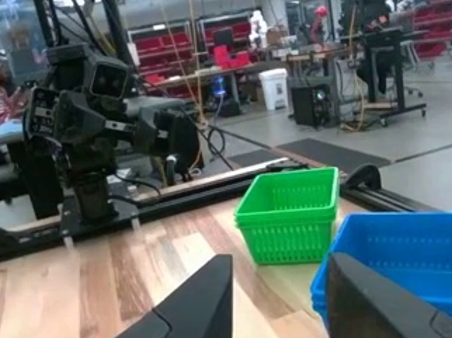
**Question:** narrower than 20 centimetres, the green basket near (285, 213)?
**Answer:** yes

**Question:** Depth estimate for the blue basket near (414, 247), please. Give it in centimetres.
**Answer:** Roughly 44.1 centimetres from the viewpoint.

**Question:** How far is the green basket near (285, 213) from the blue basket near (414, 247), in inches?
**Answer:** About 5.3 inches, straight-line.

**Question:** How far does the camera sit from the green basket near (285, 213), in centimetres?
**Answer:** It's about 49.9 centimetres away.

